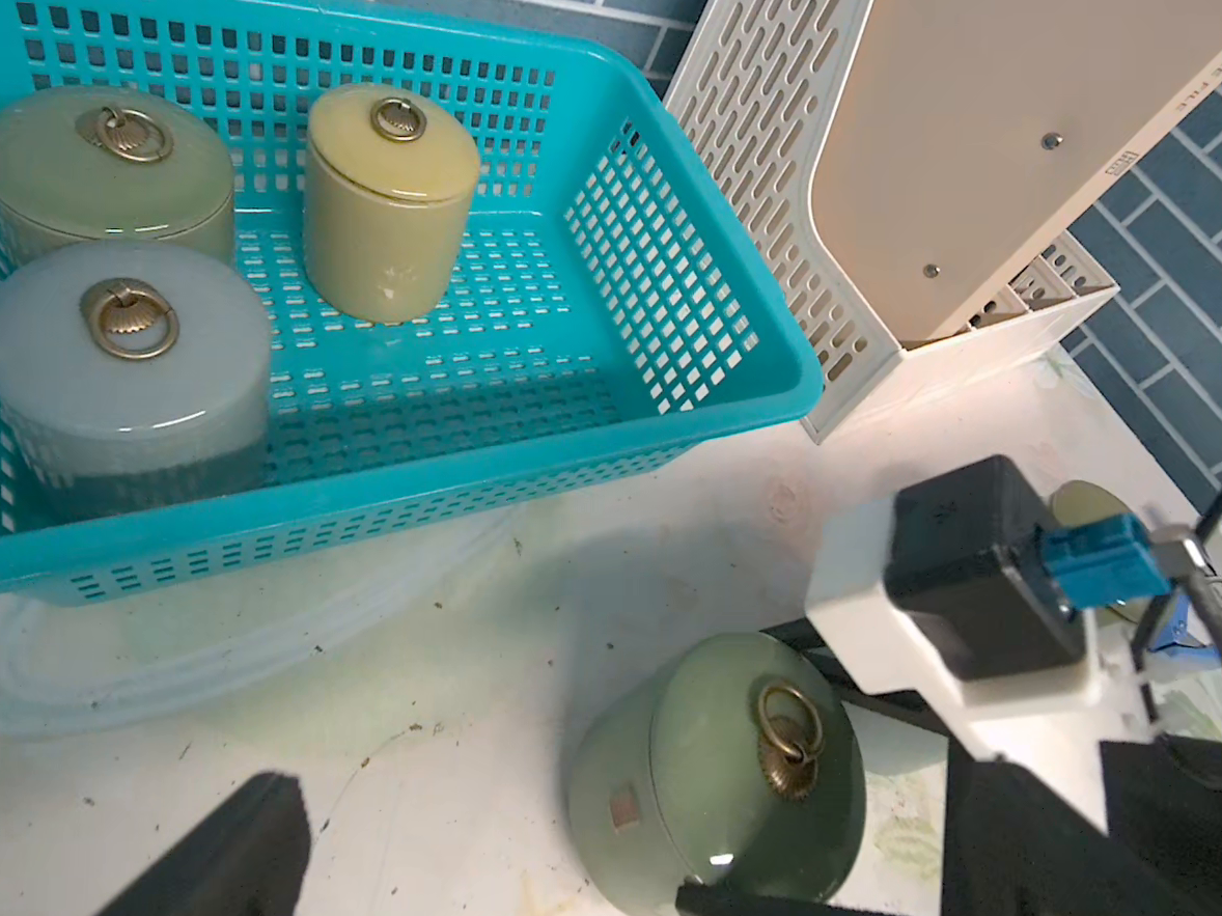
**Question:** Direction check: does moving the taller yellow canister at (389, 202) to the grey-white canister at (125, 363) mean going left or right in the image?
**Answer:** Left

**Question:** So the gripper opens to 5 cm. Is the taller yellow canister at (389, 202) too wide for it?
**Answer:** Yes

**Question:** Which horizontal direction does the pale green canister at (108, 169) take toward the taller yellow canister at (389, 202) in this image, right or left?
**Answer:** Right

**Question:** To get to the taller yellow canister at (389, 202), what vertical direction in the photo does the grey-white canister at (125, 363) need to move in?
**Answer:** Up

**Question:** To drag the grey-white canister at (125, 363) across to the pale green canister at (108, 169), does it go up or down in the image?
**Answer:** Up

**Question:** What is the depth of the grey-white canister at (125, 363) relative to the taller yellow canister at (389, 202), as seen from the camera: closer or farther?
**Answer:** Closer

